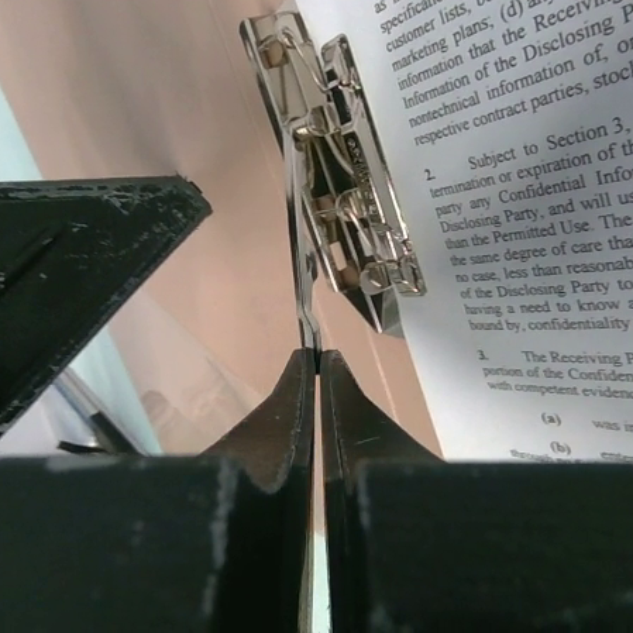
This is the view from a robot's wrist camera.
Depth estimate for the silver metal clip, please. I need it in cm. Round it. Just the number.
15
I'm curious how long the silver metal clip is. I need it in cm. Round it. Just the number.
9
